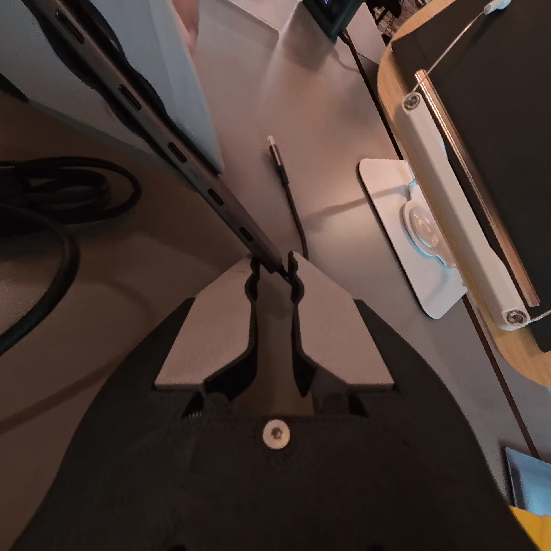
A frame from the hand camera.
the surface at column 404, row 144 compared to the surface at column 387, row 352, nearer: The surface at column 387, row 352.
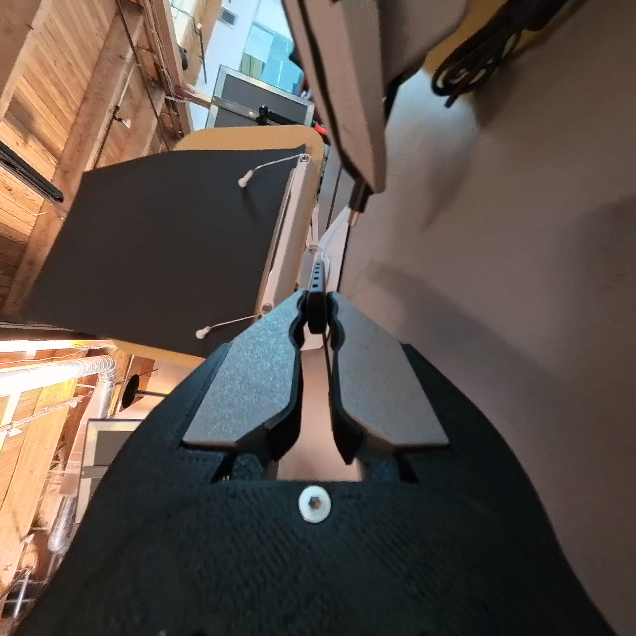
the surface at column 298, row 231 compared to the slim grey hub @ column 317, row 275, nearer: The slim grey hub @ column 317, row 275.
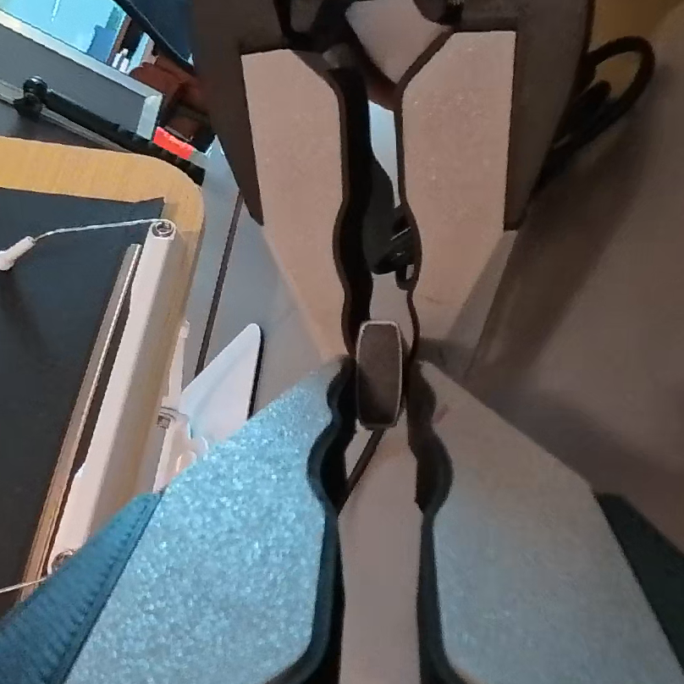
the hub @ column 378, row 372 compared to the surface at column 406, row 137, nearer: The hub @ column 378, row 372.
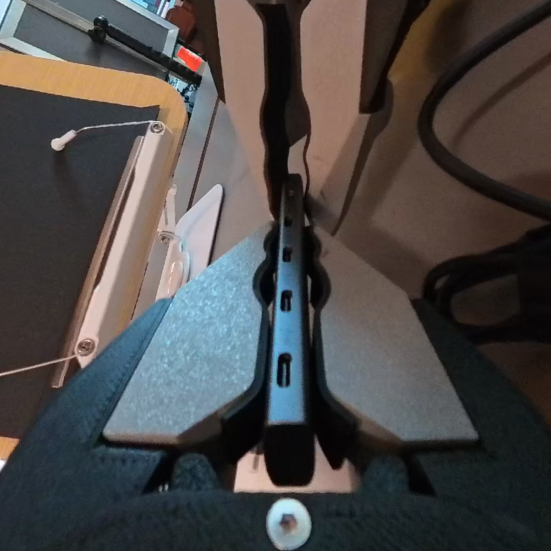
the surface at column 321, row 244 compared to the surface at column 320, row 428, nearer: The surface at column 320, row 428.
